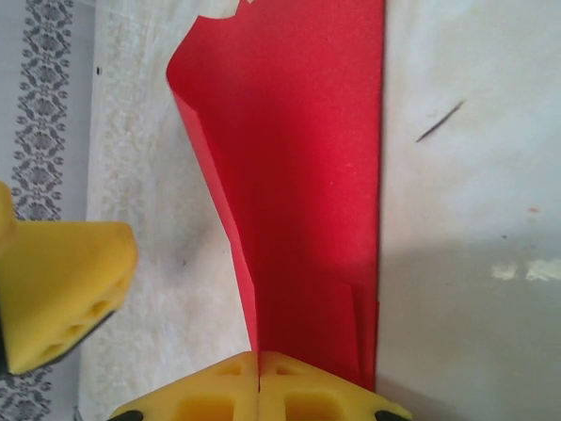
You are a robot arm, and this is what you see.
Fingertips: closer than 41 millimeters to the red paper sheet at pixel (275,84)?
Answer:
no
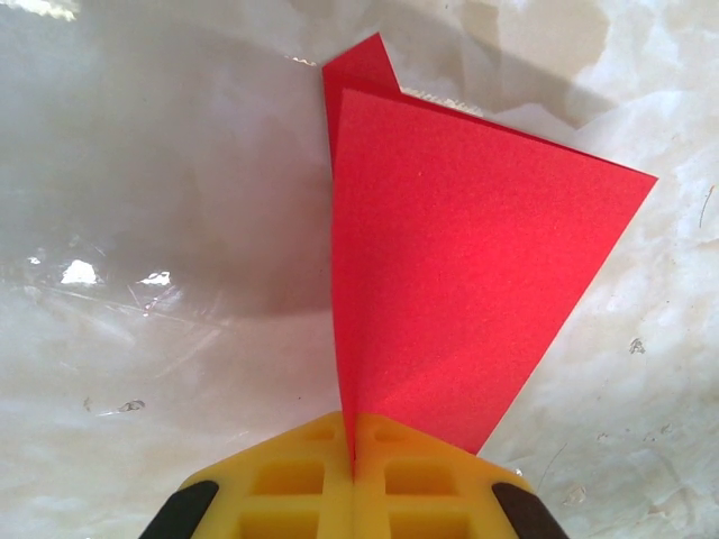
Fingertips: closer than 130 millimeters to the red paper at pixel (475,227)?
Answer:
yes
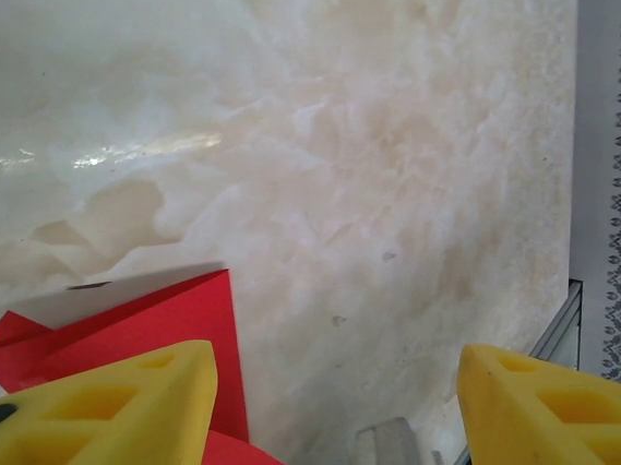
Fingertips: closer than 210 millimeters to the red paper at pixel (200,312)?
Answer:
yes
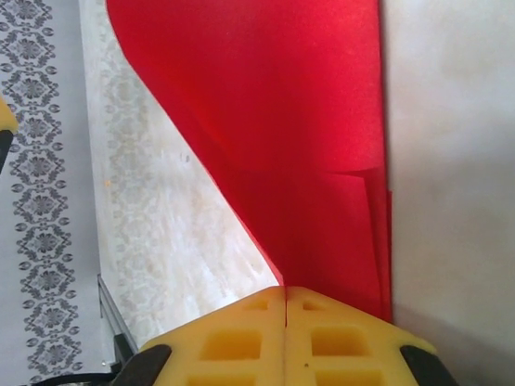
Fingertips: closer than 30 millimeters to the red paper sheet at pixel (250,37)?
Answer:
no
